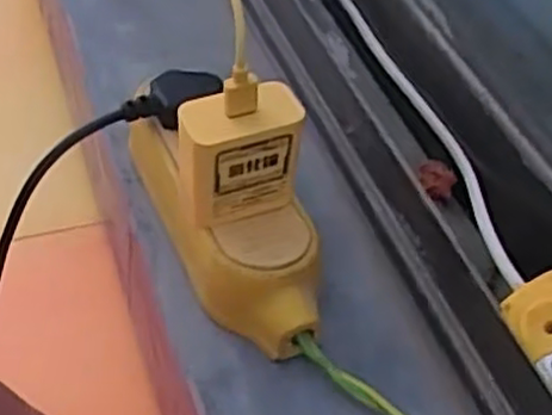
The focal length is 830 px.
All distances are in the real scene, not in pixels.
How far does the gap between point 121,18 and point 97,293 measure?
0.178 m

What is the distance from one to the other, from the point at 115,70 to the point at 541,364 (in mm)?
302

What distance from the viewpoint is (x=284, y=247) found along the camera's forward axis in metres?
0.366

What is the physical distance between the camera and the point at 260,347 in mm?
364

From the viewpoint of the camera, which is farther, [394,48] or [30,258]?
[30,258]

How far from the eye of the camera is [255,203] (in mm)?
375

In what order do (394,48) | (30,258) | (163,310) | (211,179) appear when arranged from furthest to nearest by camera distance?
(30,258) > (394,48) > (163,310) > (211,179)

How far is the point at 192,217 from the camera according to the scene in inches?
14.84

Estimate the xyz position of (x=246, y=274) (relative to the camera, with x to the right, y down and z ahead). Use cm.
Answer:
(-1.3, 2.9, 35.8)

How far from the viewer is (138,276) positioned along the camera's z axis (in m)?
0.410

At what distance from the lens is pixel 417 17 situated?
42.7 cm

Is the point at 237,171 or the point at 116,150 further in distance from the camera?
the point at 116,150

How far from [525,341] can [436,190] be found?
0.339ft

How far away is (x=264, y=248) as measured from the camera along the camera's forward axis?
0.367 meters

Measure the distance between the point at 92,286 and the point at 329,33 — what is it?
210mm

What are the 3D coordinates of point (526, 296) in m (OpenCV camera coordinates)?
(0.098, 0.035, 0.336)

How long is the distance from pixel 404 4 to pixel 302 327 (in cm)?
18.1

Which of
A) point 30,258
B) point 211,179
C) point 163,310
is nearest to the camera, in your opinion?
point 211,179

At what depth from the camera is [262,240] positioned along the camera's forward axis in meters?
0.370

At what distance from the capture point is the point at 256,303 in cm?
35.8

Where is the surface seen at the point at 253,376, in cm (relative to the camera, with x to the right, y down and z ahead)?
(-1.0, 7.4, 36.1)

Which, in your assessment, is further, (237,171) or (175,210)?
(175,210)

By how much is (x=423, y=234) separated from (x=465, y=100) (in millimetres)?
66
